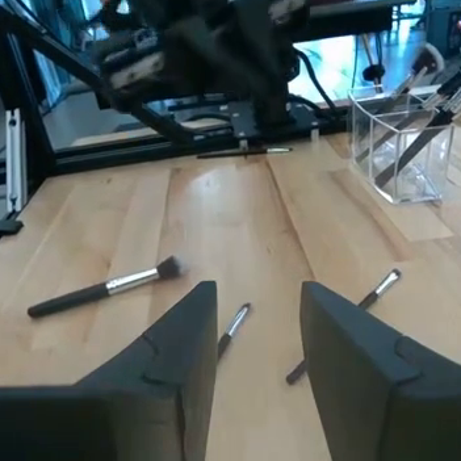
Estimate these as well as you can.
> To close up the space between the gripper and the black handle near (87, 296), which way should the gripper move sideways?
Left.
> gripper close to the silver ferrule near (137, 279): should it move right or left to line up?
Left.
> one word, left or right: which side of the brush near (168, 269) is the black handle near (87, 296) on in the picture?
Left.
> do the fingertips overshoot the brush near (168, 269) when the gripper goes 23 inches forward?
Yes.
